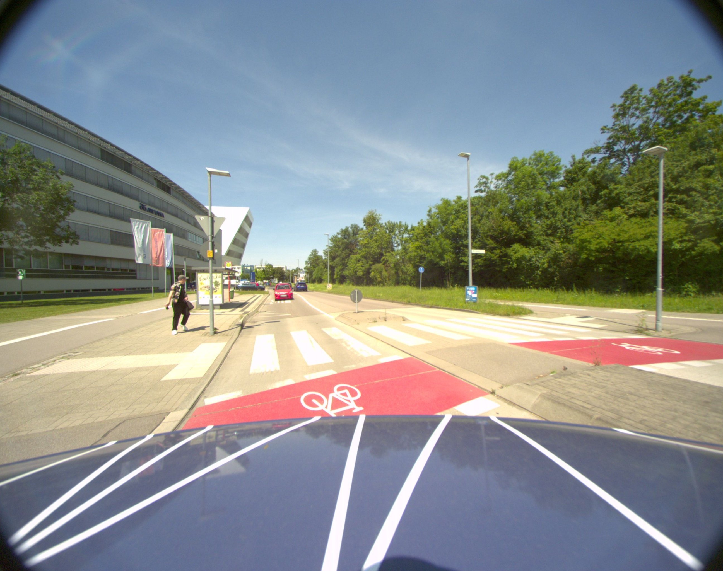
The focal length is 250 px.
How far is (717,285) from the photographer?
1304 centimetres

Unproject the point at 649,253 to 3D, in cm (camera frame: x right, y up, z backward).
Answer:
(1493, 180, -1322)

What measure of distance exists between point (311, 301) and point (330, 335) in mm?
13828

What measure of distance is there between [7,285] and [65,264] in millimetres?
4760

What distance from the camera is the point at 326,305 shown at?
59.8ft

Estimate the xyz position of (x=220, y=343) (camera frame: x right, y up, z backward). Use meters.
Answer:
(-4.14, -1.60, -7.38)

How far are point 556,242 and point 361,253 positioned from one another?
40.9 metres

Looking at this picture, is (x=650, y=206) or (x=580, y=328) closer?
(x=580, y=328)

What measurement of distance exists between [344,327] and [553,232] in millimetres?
20200

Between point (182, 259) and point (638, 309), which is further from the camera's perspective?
point (182, 259)

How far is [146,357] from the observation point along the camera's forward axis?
19.0 ft

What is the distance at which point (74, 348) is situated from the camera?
6.47 m

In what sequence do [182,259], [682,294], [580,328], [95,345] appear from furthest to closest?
[182,259]
[682,294]
[580,328]
[95,345]

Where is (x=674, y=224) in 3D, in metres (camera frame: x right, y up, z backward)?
(17.05, 3.48, -13.89)

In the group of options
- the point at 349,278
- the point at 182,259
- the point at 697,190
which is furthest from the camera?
the point at 349,278

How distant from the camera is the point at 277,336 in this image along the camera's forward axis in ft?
26.9

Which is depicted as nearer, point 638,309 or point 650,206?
point 638,309

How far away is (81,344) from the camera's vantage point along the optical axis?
22.8 feet

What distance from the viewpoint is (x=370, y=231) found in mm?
54202

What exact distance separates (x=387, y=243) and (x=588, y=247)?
112 ft

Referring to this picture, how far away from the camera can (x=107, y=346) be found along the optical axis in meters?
6.61

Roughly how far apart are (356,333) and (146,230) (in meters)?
26.2

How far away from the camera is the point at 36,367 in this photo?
5.07 metres
